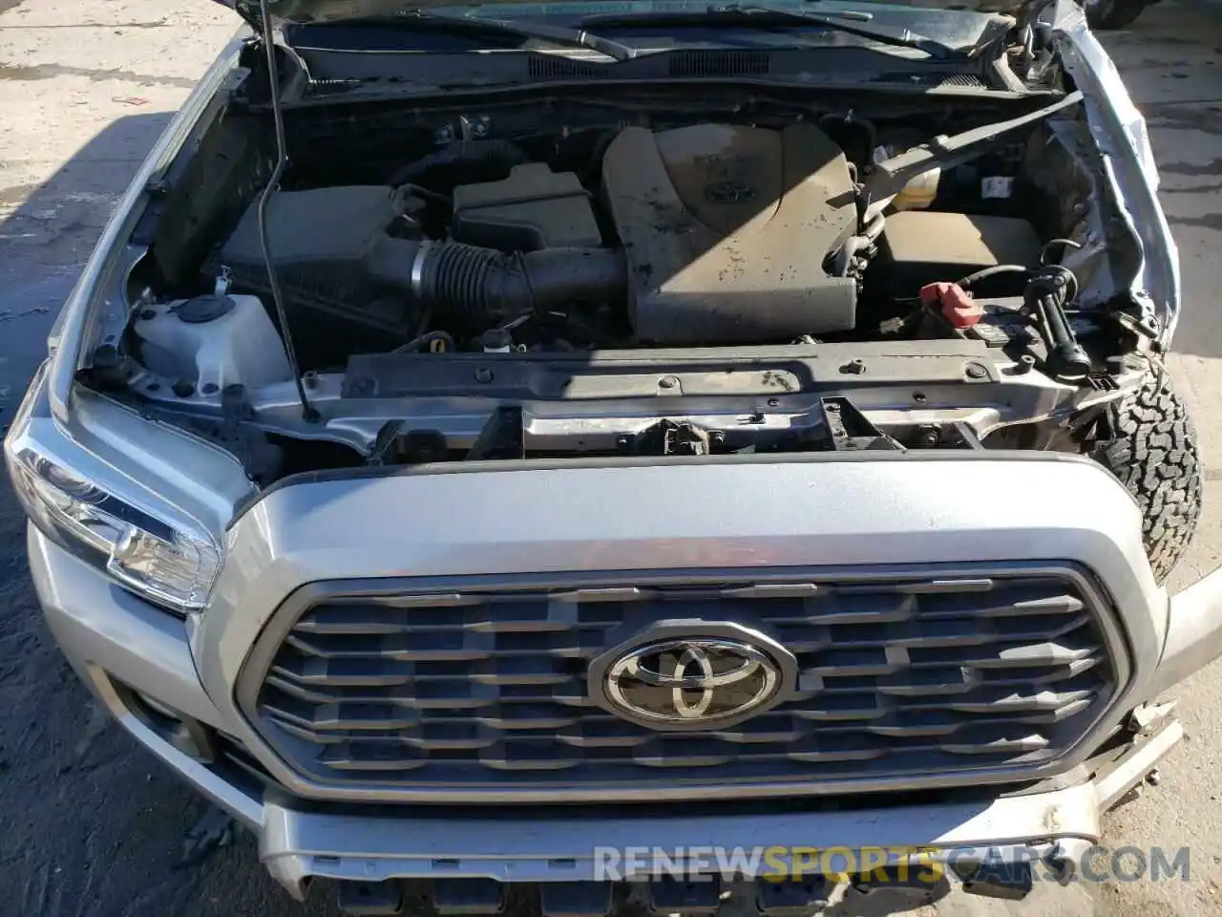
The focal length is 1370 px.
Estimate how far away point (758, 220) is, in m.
2.054
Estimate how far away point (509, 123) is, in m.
2.494
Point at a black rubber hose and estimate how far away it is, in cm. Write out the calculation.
Position in the image: (497, 278)
Edges: (366, 267), (627, 283)
Size in pixels = √((627 − 366)² + (283 − 267)²) = 261 px
Actual size ≈ 39.3 cm
Depth = focal length × actual size ÷ size in pixels = 1370 × 39.3 ÷ 261 = 206.3 cm
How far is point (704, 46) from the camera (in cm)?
249.4
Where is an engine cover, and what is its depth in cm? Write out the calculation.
Position in the image: (732, 231)
Edges: (605, 190), (854, 283)
Size in pixels = √((854 − 605)² + (283 − 190)²) = 266 px
Actual size ≈ 39.6 cm
Depth = focal length × actual size ÷ size in pixels = 1370 × 39.6 ÷ 266 = 204.0 cm
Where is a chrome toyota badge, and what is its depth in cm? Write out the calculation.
Position in the image: (692, 675)
Edges: (589, 682), (794, 671)
Size in pixels = √((794 − 589)² + (682 − 671)²) = 205 px
Actual size ≈ 23.3 cm
Depth = focal length × actual size ÷ size in pixels = 1370 × 23.3 ÷ 205 = 155.7 cm
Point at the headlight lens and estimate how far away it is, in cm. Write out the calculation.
Position in the image: (115, 532)
Edges: (10, 468), (210, 590)
Size in pixels = √((210 − 10)² + (590 − 468)²) = 234 px
Actual size ≈ 28.7 cm
Depth = focal length × actual size ÷ size in pixels = 1370 × 28.7 ÷ 234 = 168.0 cm
